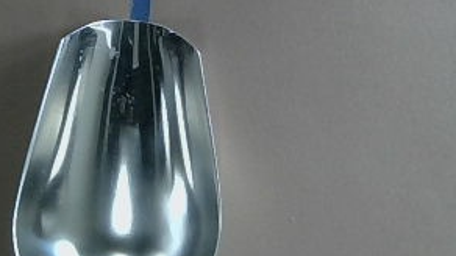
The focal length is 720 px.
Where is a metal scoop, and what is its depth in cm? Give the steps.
Pixel: (119, 211)
Edges: (18, 201), (216, 243)
Size in pixels = sqrt((216 - 18)**2 + (243 - 201)**2) = 202 px
Actual size ~ 9.7 cm
Depth = focal length * actual size / size in pixels = 720 * 9.7 / 202 = 34.6 cm
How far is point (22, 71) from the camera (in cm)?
37.5
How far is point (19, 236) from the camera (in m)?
0.34
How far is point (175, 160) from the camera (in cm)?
35.5
